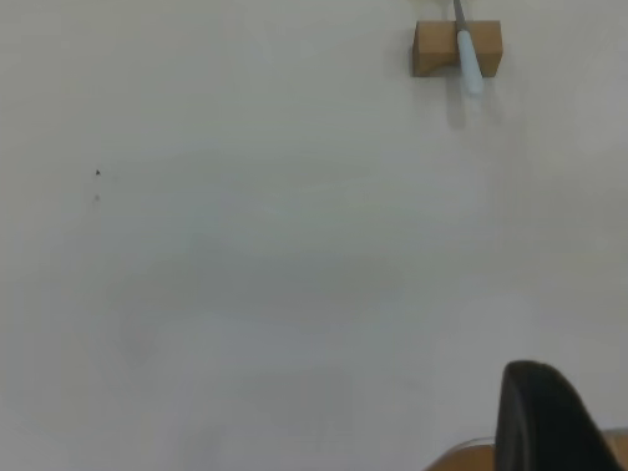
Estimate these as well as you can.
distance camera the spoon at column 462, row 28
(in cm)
Roughly 57.3 centimetres

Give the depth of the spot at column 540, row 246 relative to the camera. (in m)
Roughly 0.525 metres

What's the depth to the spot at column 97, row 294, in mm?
Roughly 512 millimetres

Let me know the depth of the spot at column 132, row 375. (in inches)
Roughly 19.2 inches

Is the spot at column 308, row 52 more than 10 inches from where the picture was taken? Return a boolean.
True

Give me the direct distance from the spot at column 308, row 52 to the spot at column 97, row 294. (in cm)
Roughly 24.9 centimetres

